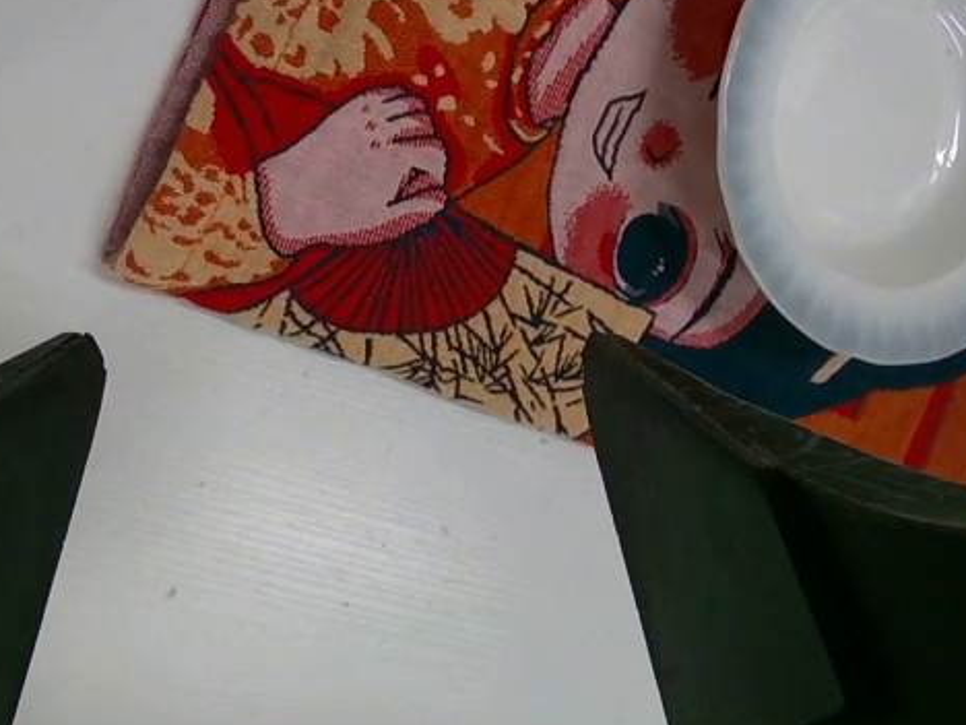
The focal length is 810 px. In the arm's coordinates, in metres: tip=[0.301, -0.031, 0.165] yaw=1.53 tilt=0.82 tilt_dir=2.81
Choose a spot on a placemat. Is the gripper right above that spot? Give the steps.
Placemat: at (428, 162)
Spot straight below the gripper: (236, 265)
Error right in the image ≈ 0.073 m
Error up in the image ≈ 0.035 m
Image right, in the arm's axes = (cos(yaw), sin(yaw)) = (cos(1.53), sin(1.53)) = (0.041, 0.999)
Image up, in the arm's axes = (-sin(yaw), cos(yaw)) = (-0.999, 0.041)
Move = error right · image right + error up · image up = 0.073 · (0.041, 0.999) + 0.035 · (-0.999, 0.041) = (-0.032, 0.074) m
Goal = tip + move = (0.301, -0.031) + (-0.032, 0.074) = (0.269, 0.043) m
Length of the move = √((-0.032)² + 0.074²) = 0.081 m
Lined up (within 0.02 m)? 0.081 ≥ 0.02, so no
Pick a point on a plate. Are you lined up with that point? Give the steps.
Plate: at (872, 93)
Spot straight below the gripper: (236, 265)
Error right in the image ≈ 0.280 m
Error up in the image ≈ 0.064 m
Image right, in the arm's axes = (cos(yaw), sin(yaw)) = (cos(1.53), sin(1.53)) = (0.041, 0.999)
Image up, in the arm's axes = (-sin(yaw), cos(yaw)) = (-0.999, 0.041)
Move = error right · image right + error up · image up = 0.280 · (0.041, 0.999) + 0.064 · (-0.999, 0.041) = (-0.052, 0.282) m
Goal = tip + move = (0.301, -0.031) + (-0.052, 0.282) = (0.249, 0.251) m
Length of the move = √((-0.052)² + 0.282²) = 0.287 m
Lined up (within 0.02 m)? 0.287 ≥ 0.02, so no
